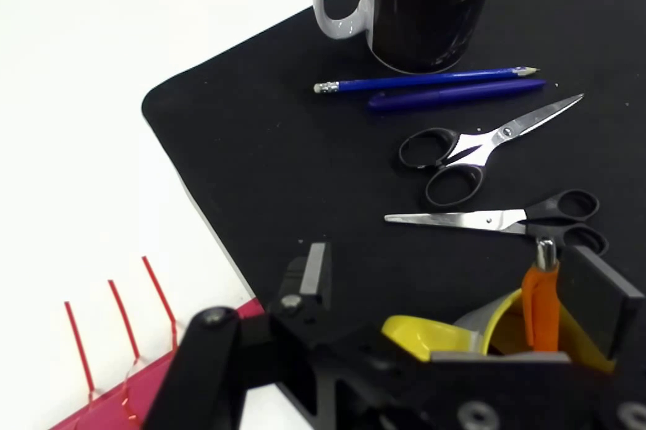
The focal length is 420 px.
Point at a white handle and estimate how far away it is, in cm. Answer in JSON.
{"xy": [340, 29], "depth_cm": 32.1}
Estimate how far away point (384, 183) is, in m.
0.297
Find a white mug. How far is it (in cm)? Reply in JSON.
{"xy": [417, 18], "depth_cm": 28.2}
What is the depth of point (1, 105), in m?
0.320
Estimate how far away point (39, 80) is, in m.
0.329
